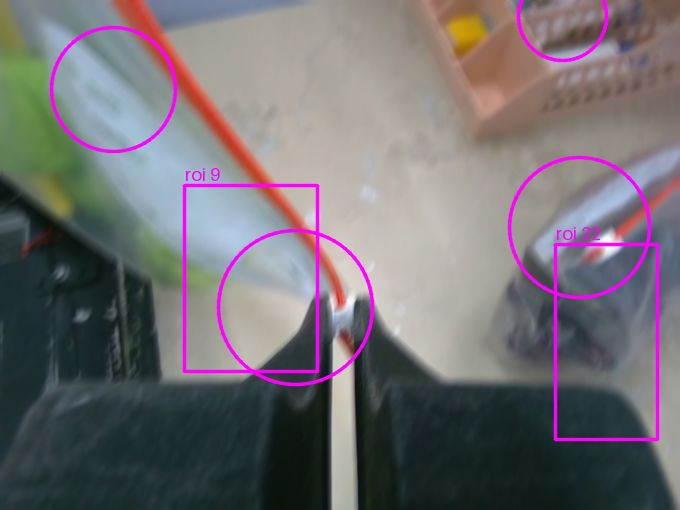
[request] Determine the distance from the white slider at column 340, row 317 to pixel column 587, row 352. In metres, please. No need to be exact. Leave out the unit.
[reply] 0.30
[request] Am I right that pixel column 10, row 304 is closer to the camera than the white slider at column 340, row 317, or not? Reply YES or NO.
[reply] NO
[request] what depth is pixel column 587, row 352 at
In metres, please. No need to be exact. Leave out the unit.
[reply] 0.33
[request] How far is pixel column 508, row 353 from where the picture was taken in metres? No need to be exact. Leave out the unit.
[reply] 0.40
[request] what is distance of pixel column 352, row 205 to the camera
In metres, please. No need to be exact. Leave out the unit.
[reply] 0.46
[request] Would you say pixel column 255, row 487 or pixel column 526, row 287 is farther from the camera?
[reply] pixel column 526, row 287
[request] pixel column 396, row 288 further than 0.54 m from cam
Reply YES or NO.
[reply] NO
